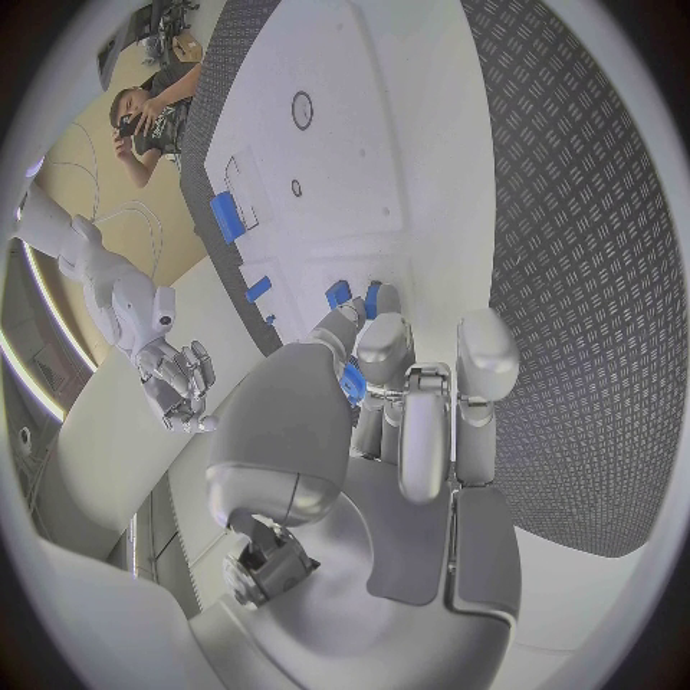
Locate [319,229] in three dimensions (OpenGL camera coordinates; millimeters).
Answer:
(-23, 78, -150)

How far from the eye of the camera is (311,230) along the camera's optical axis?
158 millimetres

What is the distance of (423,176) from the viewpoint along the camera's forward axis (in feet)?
0.274

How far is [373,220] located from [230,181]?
7.41 inches

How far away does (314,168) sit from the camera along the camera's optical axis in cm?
11.9

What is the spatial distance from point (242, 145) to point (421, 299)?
0.213m

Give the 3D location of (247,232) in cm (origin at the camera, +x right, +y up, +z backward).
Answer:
(-14.5, 13.4, -24.5)

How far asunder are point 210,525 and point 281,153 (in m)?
1.437

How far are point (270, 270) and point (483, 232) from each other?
0.239m

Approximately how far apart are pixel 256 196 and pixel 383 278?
0.149 meters

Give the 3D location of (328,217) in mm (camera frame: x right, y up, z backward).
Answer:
(-15, 79, -137)

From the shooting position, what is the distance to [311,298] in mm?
218

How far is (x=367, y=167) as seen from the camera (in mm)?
97

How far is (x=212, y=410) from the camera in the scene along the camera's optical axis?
4.021 feet

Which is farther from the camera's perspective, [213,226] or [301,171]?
[213,226]

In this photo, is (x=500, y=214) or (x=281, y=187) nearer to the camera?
(x=500, y=214)

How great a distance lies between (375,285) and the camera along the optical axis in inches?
5.41

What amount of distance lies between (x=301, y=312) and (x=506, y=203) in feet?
0.769

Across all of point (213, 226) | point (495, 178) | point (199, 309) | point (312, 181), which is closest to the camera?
point (495, 178)

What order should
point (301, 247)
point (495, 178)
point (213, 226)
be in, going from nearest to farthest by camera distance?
1. point (495, 178)
2. point (301, 247)
3. point (213, 226)

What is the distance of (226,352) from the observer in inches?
48.83

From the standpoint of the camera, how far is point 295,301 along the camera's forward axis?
24.9cm
